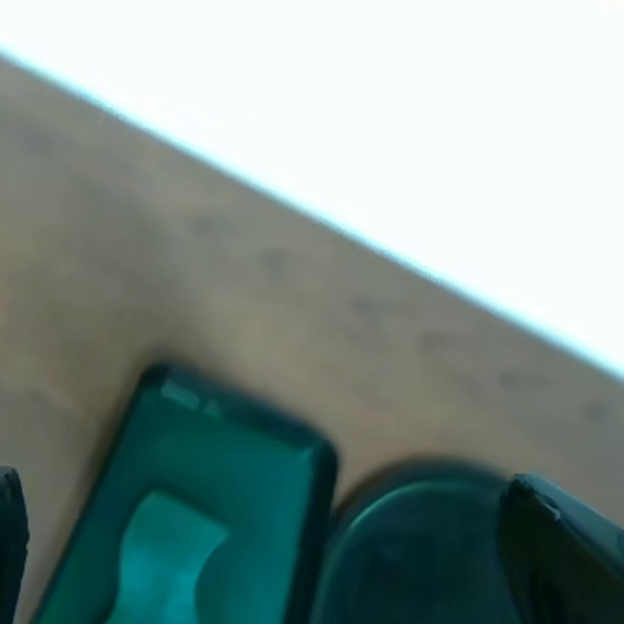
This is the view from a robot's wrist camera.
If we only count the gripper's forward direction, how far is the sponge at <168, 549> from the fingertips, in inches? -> approx. 9.5 inches
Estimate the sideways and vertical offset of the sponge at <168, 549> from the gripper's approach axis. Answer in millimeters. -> left by 69 millimeters and down by 293 millimeters
